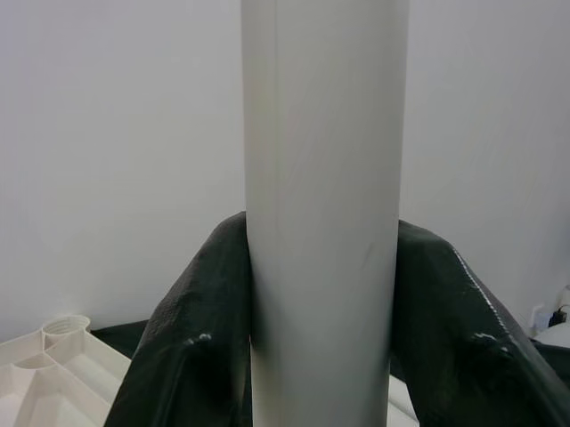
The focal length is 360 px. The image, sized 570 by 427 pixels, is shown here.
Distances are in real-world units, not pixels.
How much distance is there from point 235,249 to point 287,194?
0.016 metres

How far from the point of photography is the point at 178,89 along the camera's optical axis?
499 millimetres

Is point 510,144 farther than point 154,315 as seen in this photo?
Yes

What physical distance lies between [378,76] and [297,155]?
2.0 centimetres

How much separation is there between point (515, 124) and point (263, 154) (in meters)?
0.933

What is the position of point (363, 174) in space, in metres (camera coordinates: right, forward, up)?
(0.014, 0.066, 0.007)

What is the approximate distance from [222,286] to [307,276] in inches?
0.62

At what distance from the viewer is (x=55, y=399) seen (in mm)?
355

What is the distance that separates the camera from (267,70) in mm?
65

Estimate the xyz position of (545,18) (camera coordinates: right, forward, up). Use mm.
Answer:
(580, 811, 438)

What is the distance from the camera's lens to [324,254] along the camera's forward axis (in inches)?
2.60

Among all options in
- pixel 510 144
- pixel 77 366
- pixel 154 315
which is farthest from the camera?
pixel 510 144

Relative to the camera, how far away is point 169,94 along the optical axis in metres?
0.495

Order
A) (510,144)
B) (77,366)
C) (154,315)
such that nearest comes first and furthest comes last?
(154,315), (77,366), (510,144)

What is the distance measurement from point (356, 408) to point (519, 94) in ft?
3.110

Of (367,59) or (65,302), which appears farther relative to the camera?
(65,302)

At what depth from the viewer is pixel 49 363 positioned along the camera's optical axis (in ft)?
1.295

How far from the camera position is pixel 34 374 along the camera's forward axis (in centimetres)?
38.1

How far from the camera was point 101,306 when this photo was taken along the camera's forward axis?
19.54 inches

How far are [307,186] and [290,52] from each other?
2.4 centimetres

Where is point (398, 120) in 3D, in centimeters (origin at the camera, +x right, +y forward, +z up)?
(2.1, 6.8, 1.7)

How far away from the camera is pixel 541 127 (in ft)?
2.804

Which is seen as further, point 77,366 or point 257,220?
point 77,366
